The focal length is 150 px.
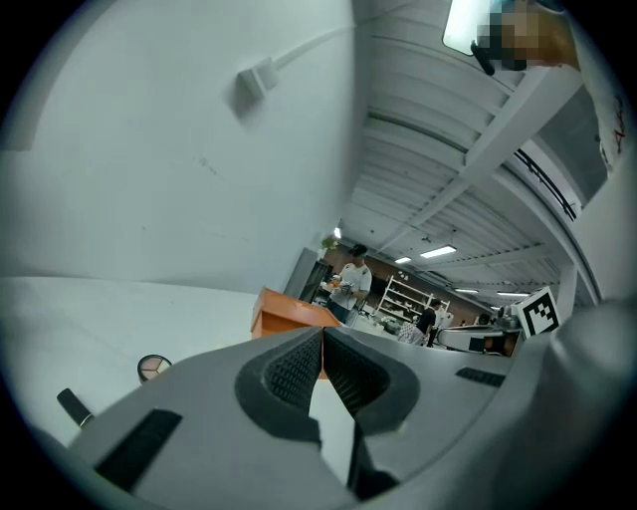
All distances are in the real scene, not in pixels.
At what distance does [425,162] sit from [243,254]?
214.9 centimetres

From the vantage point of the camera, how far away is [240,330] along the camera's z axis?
1.015 feet

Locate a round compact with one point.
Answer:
[153, 369]

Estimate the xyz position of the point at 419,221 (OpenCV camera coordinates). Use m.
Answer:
(1.765, -0.546, 2.393)

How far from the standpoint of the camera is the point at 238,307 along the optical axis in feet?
1.321

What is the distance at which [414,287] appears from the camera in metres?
3.994

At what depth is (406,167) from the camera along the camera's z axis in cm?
172.2

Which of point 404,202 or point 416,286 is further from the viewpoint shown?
point 416,286

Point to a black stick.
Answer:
(71, 406)

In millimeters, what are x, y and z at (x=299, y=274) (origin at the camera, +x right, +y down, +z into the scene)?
(-174, 178, 1174)

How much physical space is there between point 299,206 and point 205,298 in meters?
0.649

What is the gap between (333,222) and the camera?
1841mm

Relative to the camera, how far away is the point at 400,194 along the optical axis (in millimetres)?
2298

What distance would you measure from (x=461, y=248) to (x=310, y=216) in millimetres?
3522

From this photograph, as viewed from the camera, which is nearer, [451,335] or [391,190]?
[451,335]

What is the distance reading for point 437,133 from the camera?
1.029m

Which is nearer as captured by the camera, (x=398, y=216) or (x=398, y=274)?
(x=398, y=216)

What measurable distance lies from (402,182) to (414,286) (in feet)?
10.671

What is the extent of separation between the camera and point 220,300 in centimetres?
38.0
